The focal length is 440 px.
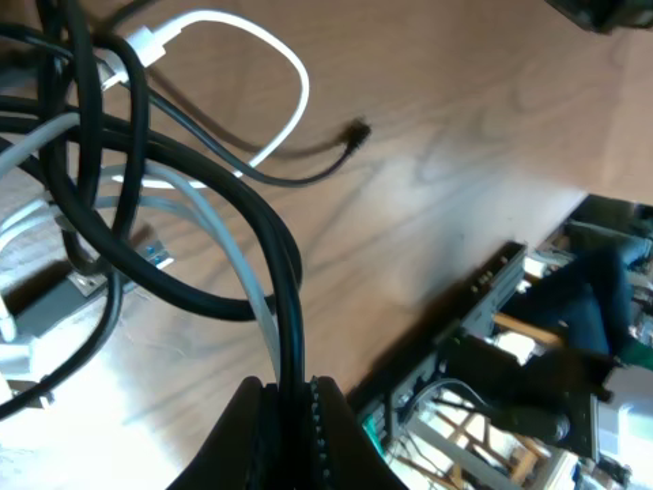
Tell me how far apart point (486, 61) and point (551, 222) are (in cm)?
39.9

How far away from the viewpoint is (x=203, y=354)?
26.0cm

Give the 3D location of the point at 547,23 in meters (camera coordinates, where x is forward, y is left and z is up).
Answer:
(0.483, -0.231, 0.233)

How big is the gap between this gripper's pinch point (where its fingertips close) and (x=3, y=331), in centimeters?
13.8

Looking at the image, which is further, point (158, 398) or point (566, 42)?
point (566, 42)

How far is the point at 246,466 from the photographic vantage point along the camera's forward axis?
0.059 m

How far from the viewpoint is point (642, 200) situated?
82.0cm

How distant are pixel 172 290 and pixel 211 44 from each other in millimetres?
157

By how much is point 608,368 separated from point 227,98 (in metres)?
0.374

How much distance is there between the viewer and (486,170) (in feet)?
1.578

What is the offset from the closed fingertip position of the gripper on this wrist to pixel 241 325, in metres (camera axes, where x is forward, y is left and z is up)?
(0.182, 0.045, -0.017)

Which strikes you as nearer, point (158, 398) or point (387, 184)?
point (158, 398)

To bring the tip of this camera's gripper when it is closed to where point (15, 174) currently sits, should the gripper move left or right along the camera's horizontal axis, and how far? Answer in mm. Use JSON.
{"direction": "left", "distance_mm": 111}

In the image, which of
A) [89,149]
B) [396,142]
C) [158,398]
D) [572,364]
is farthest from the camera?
[572,364]

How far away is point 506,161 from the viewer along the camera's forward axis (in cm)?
51.4

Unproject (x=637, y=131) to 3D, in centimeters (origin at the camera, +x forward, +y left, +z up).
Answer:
(77.4, -51.3, 18.9)

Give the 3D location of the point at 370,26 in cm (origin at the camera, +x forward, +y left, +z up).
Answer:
(28.3, -2.7, 13.9)

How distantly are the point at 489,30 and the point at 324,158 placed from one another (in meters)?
0.223

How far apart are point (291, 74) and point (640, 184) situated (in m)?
0.792

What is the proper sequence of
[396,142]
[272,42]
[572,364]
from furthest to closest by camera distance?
[572,364] > [396,142] > [272,42]

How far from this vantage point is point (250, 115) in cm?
23.5

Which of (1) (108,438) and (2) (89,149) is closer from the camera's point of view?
(2) (89,149)

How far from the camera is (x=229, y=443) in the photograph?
64mm

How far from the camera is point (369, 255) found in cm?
36.1

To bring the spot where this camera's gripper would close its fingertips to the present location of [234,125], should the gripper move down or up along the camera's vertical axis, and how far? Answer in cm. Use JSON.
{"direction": "up", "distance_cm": 9.6}

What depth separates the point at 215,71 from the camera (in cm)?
21.1

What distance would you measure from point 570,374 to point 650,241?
10.166 ft
